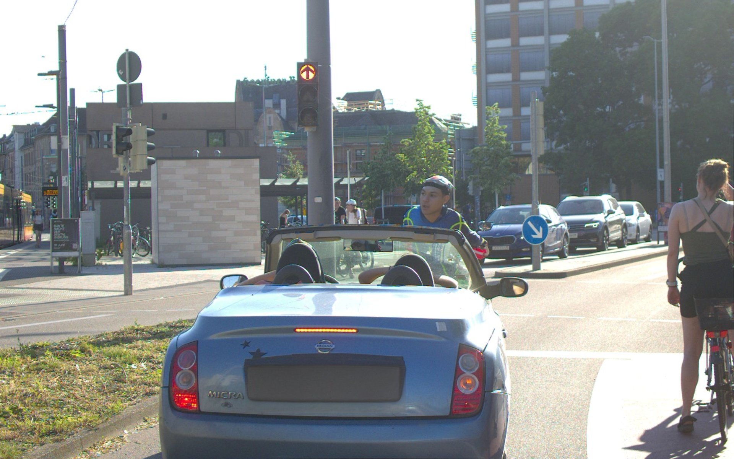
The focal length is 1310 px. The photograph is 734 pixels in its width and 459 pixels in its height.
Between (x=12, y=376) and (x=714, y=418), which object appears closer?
(x=714, y=418)

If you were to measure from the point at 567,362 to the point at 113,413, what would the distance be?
5.39m

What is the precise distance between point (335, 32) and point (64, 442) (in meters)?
9.42

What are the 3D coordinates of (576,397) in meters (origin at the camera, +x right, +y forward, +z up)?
(1.70, 10.51, -1.37)

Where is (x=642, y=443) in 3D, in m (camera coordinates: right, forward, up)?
(1.81, 8.54, -1.41)

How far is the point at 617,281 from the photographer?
24755 mm

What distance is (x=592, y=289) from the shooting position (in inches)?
905

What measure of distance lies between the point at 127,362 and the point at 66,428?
325 centimetres

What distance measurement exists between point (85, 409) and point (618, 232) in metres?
30.6

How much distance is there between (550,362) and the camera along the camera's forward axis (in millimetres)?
12740

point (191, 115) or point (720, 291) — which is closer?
point (720, 291)

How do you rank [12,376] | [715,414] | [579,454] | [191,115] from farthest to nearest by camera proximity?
[191,115] > [12,376] > [715,414] > [579,454]

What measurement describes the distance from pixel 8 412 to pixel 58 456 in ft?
4.63

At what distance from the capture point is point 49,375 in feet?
34.9

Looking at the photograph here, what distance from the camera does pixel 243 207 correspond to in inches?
1369

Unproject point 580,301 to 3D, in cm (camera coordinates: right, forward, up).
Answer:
(338, 2050, -119)

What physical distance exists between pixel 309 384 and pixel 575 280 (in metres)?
19.8

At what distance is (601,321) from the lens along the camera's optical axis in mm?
17064

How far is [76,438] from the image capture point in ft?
26.2

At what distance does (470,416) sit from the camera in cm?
575

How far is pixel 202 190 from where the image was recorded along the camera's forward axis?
113 feet

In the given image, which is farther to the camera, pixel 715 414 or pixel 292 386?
pixel 715 414

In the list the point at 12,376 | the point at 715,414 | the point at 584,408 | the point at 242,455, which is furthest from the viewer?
the point at 12,376
